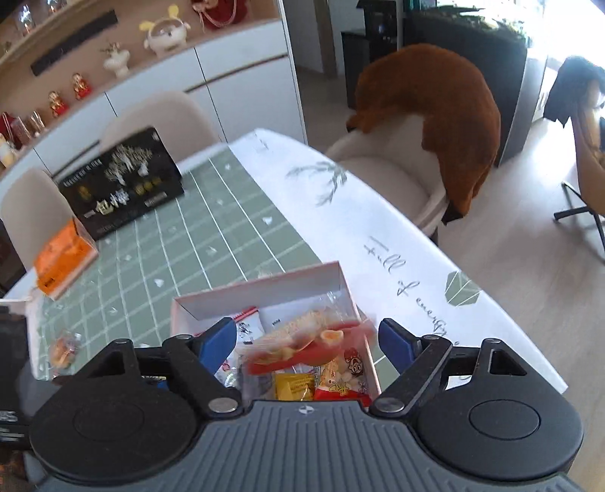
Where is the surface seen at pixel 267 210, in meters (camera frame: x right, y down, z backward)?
(-0.063, -0.073, -0.458)

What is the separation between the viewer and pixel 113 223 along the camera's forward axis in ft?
1.588

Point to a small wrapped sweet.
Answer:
(62, 350)

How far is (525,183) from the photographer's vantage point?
1477mm

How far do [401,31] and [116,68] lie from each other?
190.5cm

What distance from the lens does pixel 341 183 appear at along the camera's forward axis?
466 millimetres

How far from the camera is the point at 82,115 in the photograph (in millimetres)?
802

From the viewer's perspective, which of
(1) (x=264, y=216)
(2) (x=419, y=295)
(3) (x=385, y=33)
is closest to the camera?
(2) (x=419, y=295)

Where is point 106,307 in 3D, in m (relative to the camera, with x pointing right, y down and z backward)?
(-0.339, 0.088, -0.389)

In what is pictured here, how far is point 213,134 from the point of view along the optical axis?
2.605ft

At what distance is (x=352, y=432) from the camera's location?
0.048m

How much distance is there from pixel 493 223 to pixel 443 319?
1.388 meters

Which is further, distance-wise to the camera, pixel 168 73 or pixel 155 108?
pixel 168 73

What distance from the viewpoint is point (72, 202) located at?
417 mm

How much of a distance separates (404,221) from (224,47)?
45.14 inches

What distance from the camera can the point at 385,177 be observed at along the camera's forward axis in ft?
2.961

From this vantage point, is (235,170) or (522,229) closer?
(235,170)

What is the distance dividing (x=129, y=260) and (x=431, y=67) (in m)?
0.926
